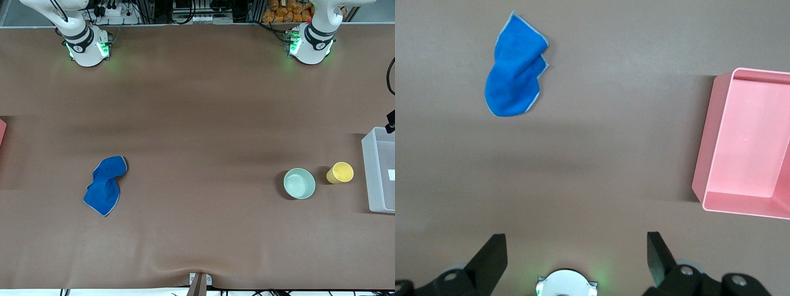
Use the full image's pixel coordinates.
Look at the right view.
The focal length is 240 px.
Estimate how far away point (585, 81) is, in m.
0.597
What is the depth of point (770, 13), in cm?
54.1
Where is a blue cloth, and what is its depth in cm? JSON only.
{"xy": [515, 77], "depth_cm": 55.0}
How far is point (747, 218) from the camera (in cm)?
66.4
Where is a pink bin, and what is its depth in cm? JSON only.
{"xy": [703, 154], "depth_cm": 58.6}
